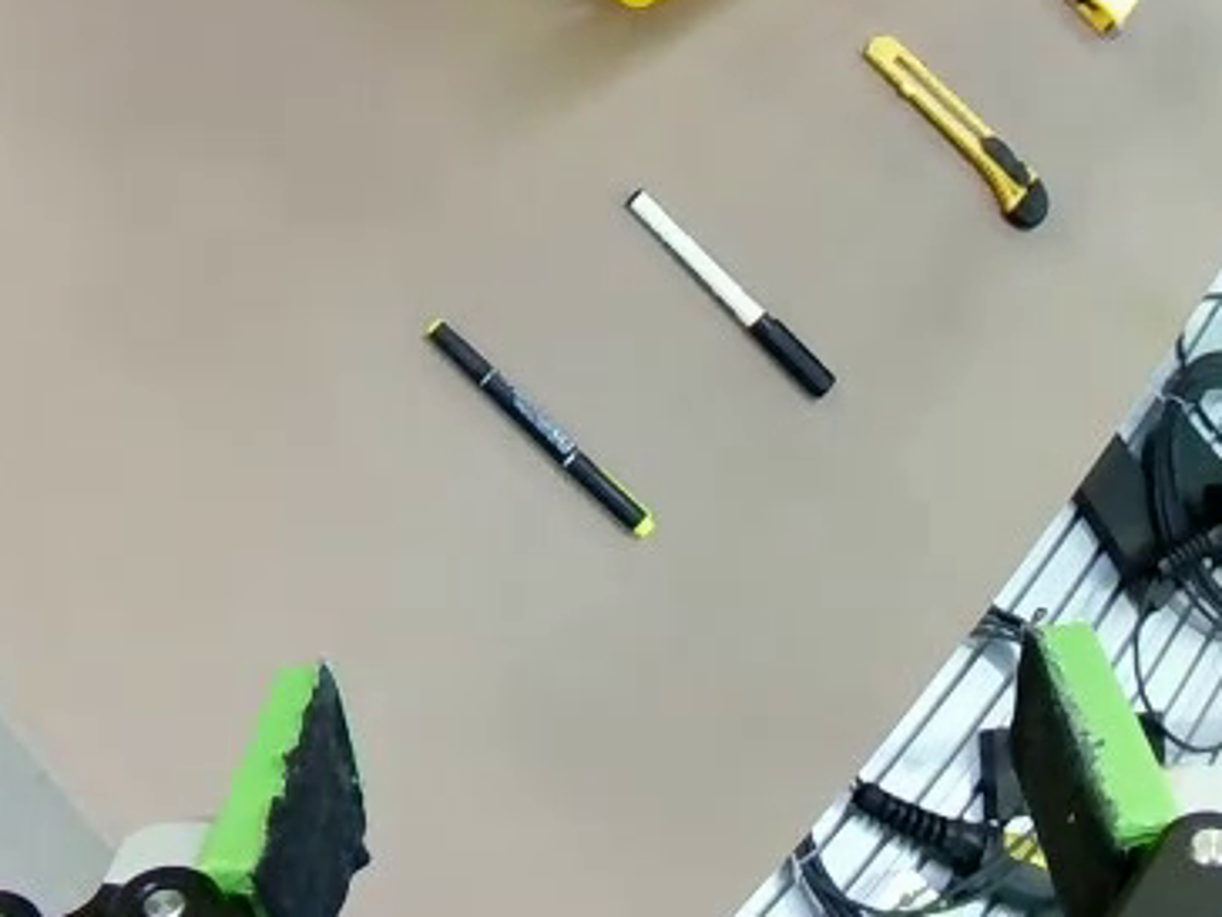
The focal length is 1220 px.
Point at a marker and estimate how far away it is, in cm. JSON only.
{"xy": [777, 337], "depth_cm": 59.4}
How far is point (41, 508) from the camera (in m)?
0.460
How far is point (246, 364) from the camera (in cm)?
51.3
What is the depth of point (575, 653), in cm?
51.0
